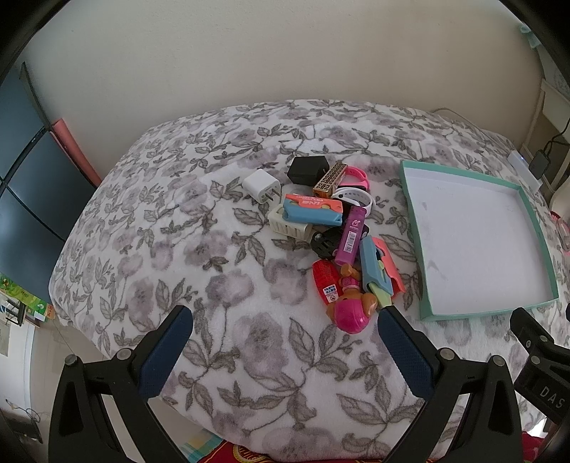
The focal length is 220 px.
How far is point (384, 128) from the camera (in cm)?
37.5
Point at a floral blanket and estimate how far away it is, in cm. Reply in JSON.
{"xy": [214, 249], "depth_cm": 28.9}
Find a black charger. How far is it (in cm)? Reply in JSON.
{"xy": [308, 170], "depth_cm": 29.6}
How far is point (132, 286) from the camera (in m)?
0.285
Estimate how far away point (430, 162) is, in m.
0.311
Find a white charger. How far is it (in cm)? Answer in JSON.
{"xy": [261, 185], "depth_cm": 30.6}
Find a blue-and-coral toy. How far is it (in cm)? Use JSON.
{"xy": [379, 272], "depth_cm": 19.4}
